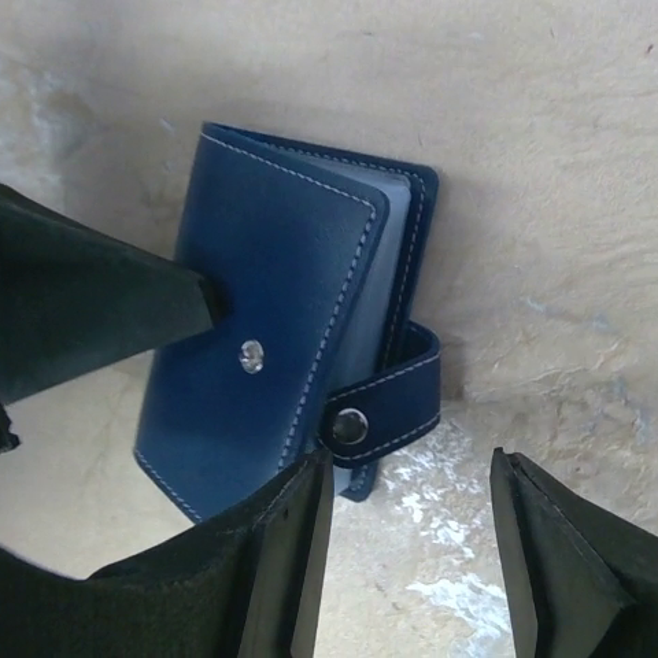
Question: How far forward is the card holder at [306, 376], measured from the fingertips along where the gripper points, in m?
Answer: 0.019 meters

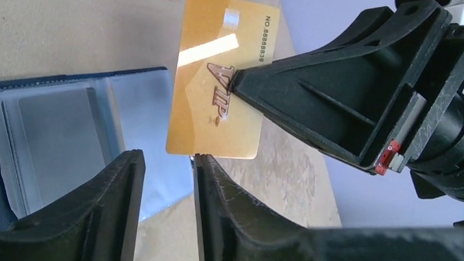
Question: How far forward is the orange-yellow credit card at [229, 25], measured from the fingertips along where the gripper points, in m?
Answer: 0.064 meters

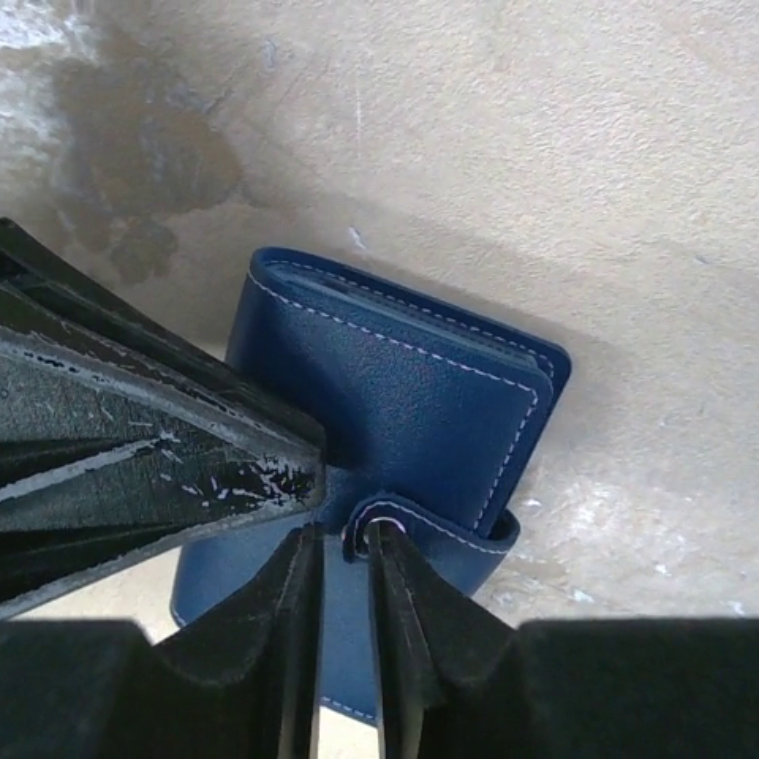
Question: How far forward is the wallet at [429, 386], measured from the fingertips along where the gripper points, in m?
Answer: 0.020 meters

